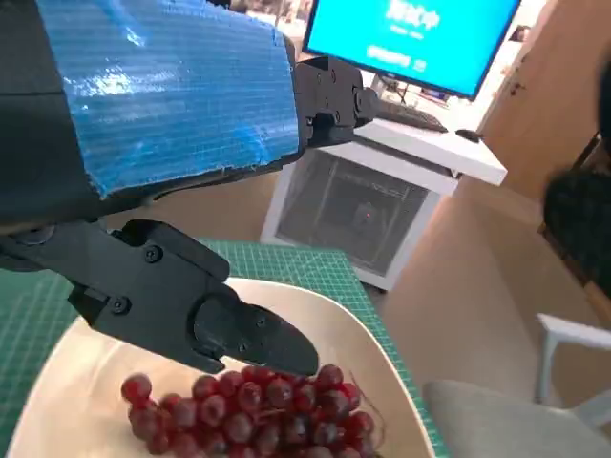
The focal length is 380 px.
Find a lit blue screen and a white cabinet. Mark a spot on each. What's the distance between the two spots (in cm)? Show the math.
Lit blue screen: pixel (420, 37), depth ≈ 110.2 cm
White cabinet: pixel (371, 209), depth ≈ 153.5 cm
Offset across the image ≈ 49.0 cm
Depth offset = 153.5 - 110.2 = 43.3 cm
Total distance = √(offset across the image² + depth offset²) = √(49.0² + 43.3²) = 65.4 cm
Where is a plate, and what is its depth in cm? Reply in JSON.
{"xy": [343, 325], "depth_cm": 31.6}
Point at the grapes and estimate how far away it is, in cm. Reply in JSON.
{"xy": [254, 406], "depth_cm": 22.9}
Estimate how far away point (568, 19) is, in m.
2.724
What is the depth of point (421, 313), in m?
1.527
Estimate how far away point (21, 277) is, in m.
0.331
